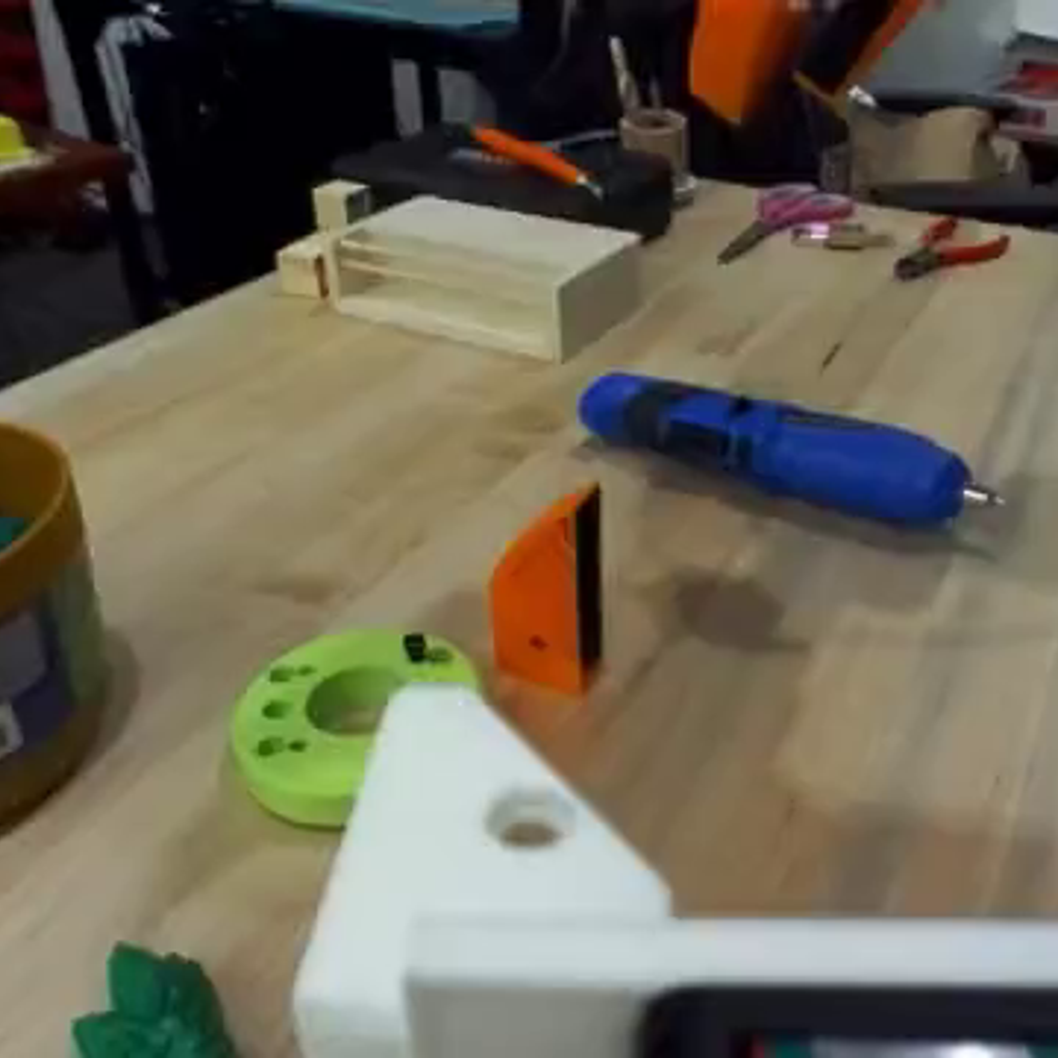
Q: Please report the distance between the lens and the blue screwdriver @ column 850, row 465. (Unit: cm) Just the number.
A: 50.8
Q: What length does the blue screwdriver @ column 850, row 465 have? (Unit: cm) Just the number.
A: 22.2
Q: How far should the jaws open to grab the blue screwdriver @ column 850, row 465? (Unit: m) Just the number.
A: 0.042
